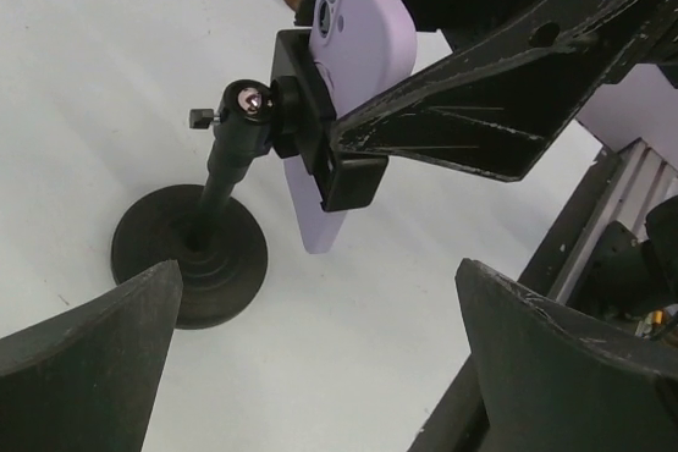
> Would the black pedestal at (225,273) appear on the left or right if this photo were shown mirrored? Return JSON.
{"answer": "right"}
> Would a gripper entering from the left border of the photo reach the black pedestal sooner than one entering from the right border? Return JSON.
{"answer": "yes"}
